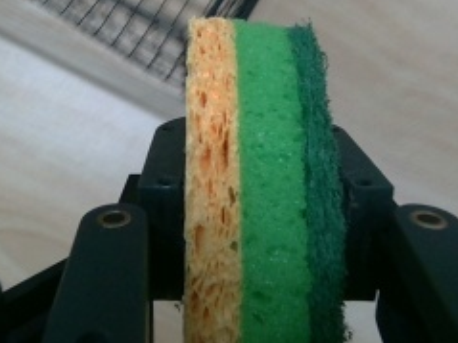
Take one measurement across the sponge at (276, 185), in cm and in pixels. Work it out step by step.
Physical span ≈ 2.6 cm
Opposite edges: (186, 185), (340, 185)
Span in pixels = 340 - 186 = 154 px
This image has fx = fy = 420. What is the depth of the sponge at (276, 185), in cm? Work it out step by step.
Distance = focal length · physical span / span in pixels = 420 · 2.6 / 154 = 7.1 cm
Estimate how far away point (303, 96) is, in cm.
7.6
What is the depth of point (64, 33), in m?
0.25
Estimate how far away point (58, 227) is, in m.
0.22
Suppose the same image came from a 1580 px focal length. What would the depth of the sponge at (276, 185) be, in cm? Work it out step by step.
Distance = focal length · physical span / span in pixels = 1580 · 2.6 / 154 = 26.7 cm
